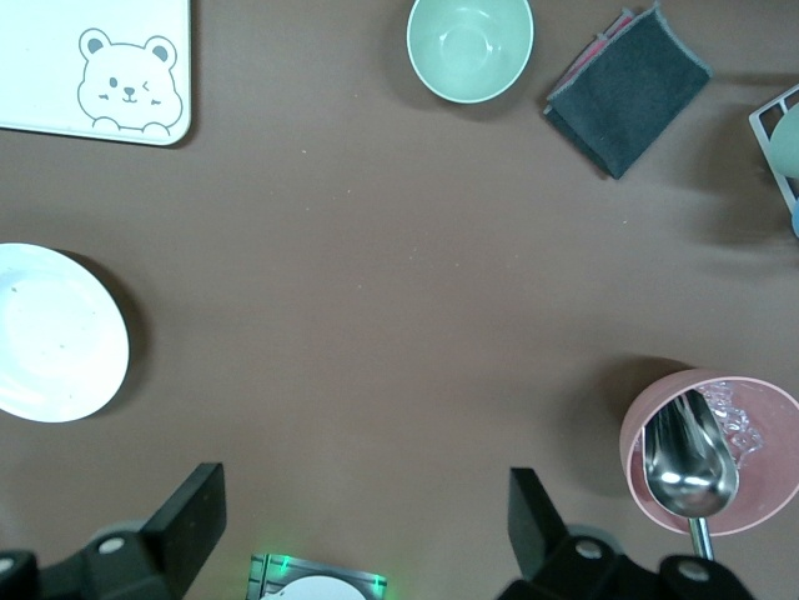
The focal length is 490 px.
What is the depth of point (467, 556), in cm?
67.1
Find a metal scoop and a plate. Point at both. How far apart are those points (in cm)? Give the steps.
Metal scoop: at (689, 465), depth: about 55.3 cm
Plate: at (65, 350), depth: about 59.9 cm
Gap in the image plane: about 76.5 cm
Depth gap = 59.9 - 55.3 = 4.6 cm
Straight-line distance = sqrt(gap in the image plane^2 + depth gap^2) = sqrt(76.5^2 + 4.6^2) = 76.6 cm
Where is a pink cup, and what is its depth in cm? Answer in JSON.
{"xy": [769, 469], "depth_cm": 55.7}
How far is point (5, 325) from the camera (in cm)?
59.3
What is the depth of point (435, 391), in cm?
60.7
